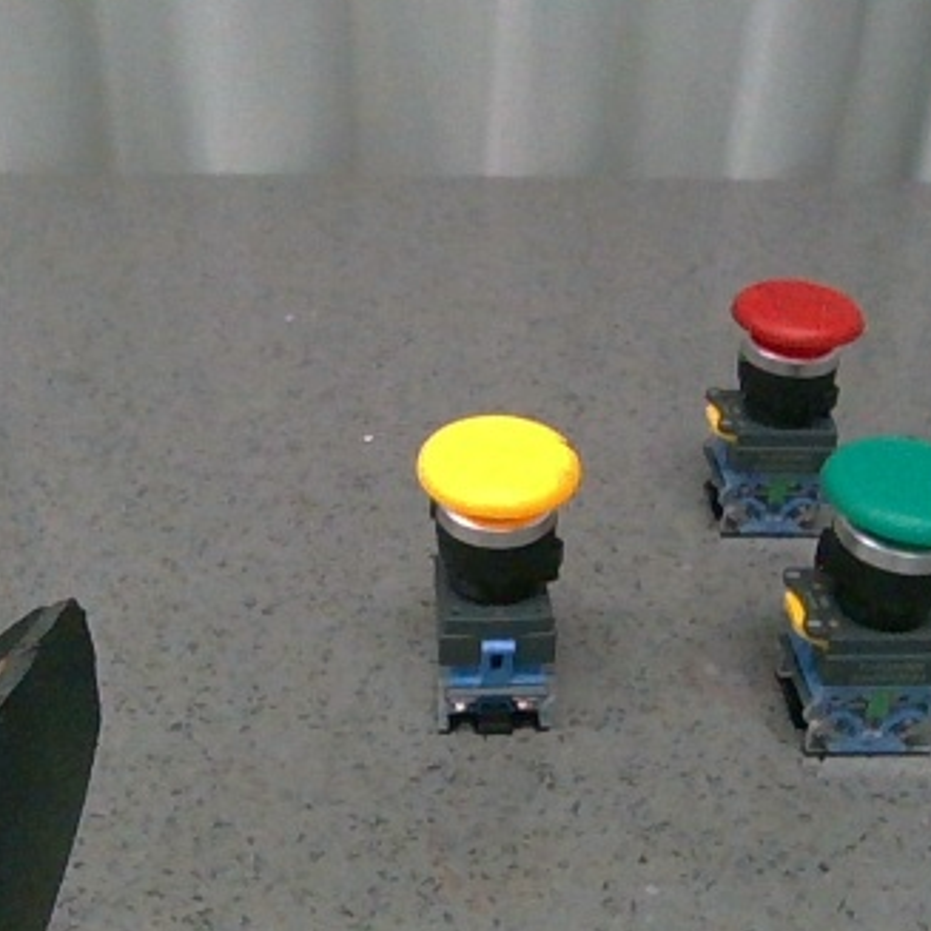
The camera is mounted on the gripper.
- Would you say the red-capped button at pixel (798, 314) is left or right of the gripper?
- Hmm, right.
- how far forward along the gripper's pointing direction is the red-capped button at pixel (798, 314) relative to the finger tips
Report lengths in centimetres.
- About 22.7 centimetres, forward only.
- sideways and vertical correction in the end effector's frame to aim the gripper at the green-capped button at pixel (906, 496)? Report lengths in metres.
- Move the gripper 0.103 metres to the right and 0.082 metres down.
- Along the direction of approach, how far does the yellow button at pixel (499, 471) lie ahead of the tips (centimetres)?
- 14.6 centimetres from the fingertips.
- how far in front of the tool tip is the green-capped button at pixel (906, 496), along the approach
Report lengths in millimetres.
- That'd be 134 millimetres.
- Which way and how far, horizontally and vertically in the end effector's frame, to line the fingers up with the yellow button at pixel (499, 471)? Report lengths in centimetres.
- Aligning the claw with the yellow button at pixel (499, 471) in gripper coordinates takes 1.0 centimetres to the right and 8.3 centimetres down.
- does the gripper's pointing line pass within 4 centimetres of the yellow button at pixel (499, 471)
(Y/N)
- N
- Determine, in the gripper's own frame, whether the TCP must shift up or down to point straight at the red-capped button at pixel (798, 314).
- For pointing at the red-capped button at pixel (798, 314), the required vertical shift in the gripper's own frame is down.
